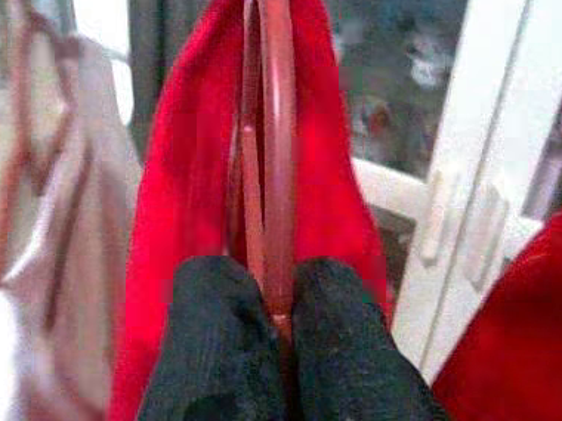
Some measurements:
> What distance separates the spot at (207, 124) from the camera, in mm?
171 millimetres
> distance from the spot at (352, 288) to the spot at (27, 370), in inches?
5.2 inches
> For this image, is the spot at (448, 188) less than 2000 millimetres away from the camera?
yep
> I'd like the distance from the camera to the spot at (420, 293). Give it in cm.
88.8 centimetres
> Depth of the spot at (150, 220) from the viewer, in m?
0.157 metres
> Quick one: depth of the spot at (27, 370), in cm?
17.6 centimetres
